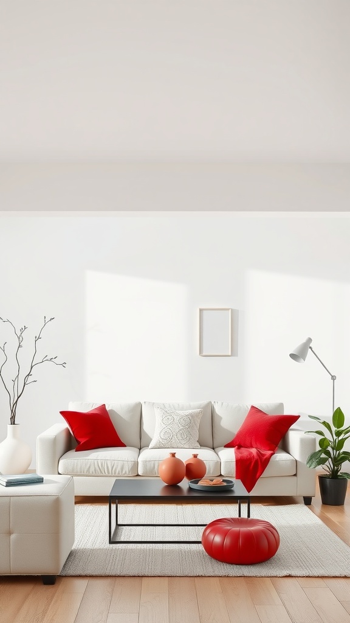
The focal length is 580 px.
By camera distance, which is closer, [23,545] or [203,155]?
[23,545]

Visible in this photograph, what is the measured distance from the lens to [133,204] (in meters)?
4.84

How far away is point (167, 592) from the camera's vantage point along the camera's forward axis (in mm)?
3172

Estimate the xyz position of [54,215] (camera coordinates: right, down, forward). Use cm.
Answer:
(-104, -82, 502)

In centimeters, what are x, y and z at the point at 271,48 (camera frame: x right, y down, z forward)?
(48, -129, 287)

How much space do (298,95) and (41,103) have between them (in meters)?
1.56

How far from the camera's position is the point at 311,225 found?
6.34m

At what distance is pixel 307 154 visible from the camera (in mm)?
4609

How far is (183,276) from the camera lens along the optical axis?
6.32 metres

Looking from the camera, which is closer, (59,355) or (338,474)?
(338,474)

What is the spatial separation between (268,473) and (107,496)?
1418 millimetres

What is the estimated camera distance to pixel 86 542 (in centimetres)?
393

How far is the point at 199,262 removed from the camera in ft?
20.7

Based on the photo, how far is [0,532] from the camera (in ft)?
10.7

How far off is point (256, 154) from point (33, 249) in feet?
9.37

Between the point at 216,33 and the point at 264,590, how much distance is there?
2.87 meters

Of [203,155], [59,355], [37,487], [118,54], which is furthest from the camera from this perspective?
[59,355]

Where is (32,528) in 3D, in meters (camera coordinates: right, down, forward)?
(-0.80, 1.21, 3.28)

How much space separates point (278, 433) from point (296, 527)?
1.06 metres

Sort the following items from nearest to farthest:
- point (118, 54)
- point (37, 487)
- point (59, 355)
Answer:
1. point (118, 54)
2. point (37, 487)
3. point (59, 355)

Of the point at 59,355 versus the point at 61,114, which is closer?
the point at 61,114

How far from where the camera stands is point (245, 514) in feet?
15.2

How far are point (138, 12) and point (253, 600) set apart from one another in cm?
292
